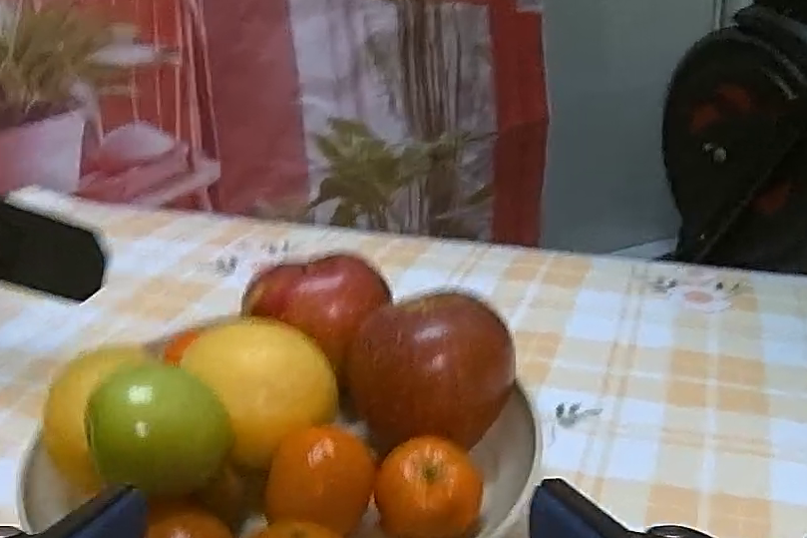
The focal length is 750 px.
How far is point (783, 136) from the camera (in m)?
1.051
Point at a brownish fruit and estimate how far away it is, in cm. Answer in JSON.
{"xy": [430, 365], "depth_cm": 25.7}
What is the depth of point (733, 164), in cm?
119.5
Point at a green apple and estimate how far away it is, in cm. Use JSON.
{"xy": [159, 428], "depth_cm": 21.9}
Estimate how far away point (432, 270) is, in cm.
45.1
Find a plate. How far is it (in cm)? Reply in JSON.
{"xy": [497, 455], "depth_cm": 26.5}
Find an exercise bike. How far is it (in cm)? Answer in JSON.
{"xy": [796, 162], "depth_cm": 106.0}
